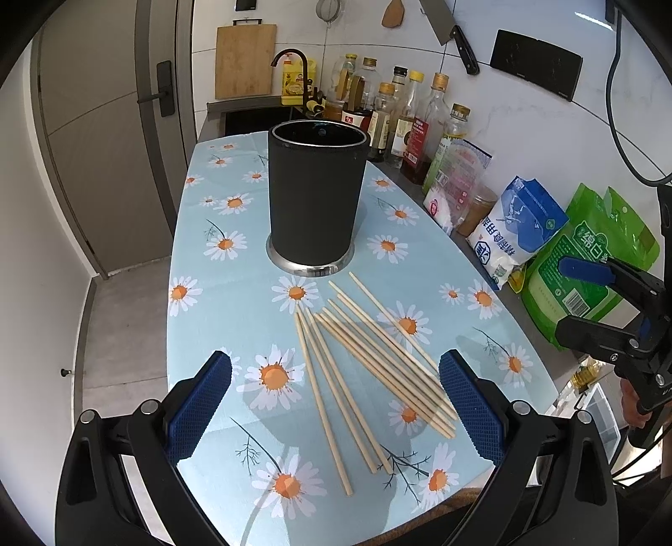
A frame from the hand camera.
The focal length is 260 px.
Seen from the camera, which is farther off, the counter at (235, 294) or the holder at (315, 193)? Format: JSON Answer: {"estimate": "counter"}
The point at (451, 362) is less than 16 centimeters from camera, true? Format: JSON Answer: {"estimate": true}
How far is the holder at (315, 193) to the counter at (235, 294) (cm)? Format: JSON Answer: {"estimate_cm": 14.7}
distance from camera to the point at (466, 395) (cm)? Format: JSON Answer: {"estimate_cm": 8.2}
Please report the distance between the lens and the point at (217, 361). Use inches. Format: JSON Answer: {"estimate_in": 3.8}
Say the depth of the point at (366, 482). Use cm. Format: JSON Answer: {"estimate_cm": 17.2}
